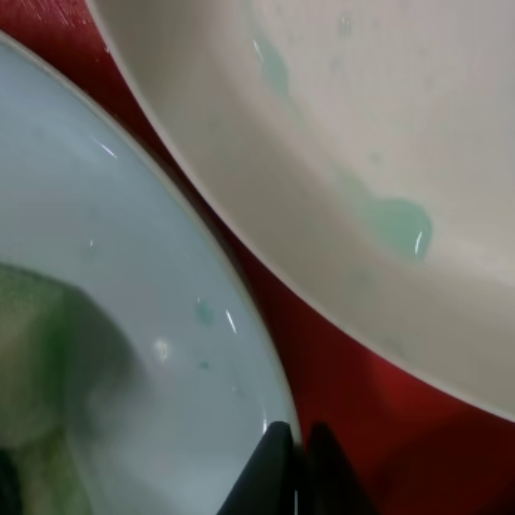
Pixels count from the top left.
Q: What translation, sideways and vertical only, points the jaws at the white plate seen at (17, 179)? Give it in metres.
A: 0.059 meters left and 0.046 meters up in the gripper frame.
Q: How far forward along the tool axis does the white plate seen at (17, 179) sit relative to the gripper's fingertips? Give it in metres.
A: Around 0.026 meters to go.
